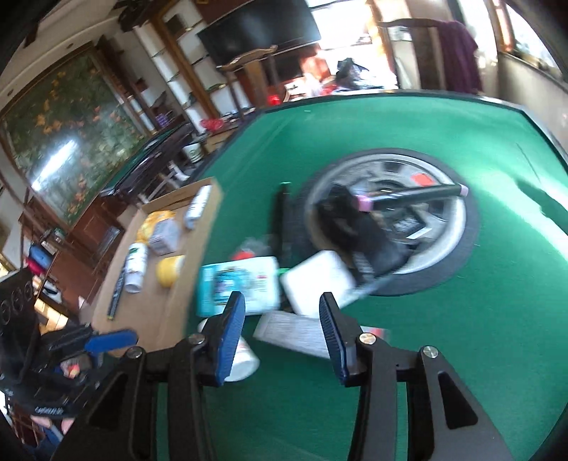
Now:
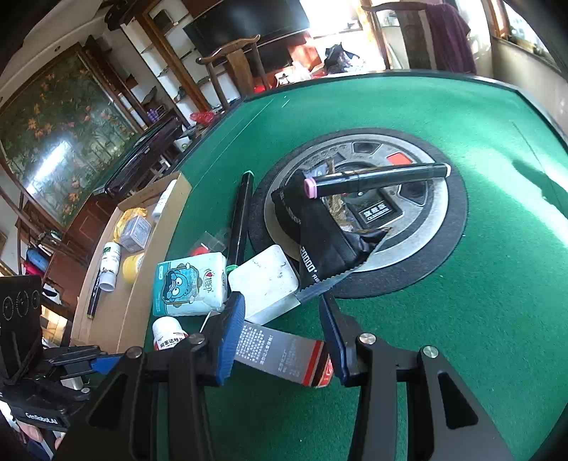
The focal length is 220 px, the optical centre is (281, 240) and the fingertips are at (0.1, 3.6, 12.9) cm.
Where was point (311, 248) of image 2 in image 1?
[367, 253]
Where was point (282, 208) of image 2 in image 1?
[326, 218]
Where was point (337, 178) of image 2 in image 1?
[380, 195]
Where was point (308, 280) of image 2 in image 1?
[361, 280]
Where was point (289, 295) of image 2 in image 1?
[346, 293]
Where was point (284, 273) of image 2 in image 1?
[341, 274]
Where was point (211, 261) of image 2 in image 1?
[263, 265]
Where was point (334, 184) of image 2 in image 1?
[381, 200]
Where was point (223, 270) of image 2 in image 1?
[274, 273]
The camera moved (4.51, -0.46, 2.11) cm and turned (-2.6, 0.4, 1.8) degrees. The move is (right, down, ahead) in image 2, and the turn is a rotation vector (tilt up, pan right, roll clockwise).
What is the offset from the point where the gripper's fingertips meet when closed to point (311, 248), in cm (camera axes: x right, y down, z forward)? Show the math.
Same point in image 1: (367, 253)
Lens distortion: too large to triangulate
Estimated depth ≈ 13.9 cm
Right of the camera = (x - centre x) × depth / focal length = (311 - 281) × 13.9 / 220 = 1.9 cm
Down from the camera = (y - centre y) × depth / focal length = (248 - 240) × 13.9 / 220 = 0.5 cm
From the fingertips = (right, down, depth) - fingertips = (1.9, 0.5, 13.9) - (0.1, 3.6, 12.9) = (1.8, -3.1, 1.0) cm
Between the fingers? no
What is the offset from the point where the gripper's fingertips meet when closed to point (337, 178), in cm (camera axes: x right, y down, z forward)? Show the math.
Same point in image 1: (380, 195)
Lens distortion: too large to triangulate
Estimated depth ≈ 14.9 cm
Right of the camera ≈ 3.9 cm
Down from the camera ≈ -4.4 cm
From the fingertips = (right, down, depth) - fingertips = (3.9, -4.4, 14.9) - (0.1, 3.6, 12.9) = (3.8, -8.0, 2.0) cm
Between the fingers? no
